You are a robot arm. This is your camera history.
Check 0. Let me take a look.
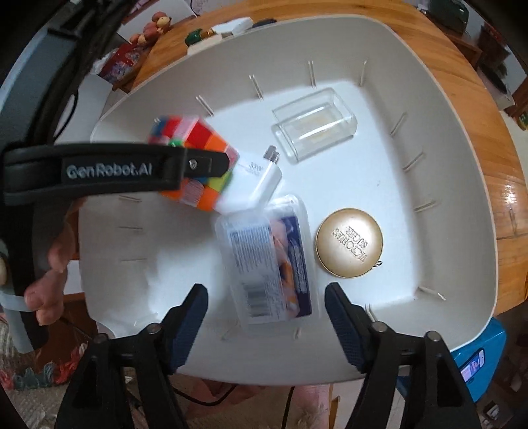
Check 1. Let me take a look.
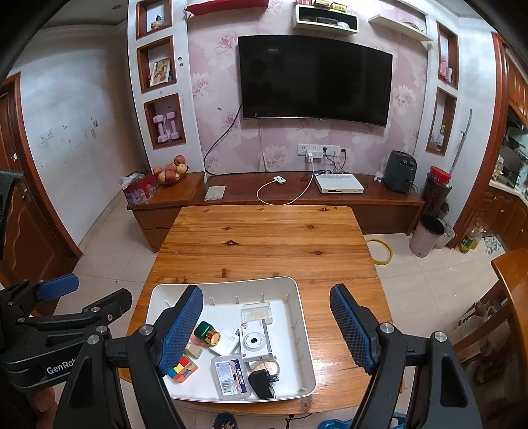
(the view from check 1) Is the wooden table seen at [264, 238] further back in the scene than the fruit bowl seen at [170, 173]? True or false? False.
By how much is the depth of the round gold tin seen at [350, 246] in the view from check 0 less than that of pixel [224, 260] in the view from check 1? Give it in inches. 16.4 in.
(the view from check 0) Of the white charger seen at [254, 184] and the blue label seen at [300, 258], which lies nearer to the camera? The blue label.
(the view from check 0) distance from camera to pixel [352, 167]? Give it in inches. 6.2 in.
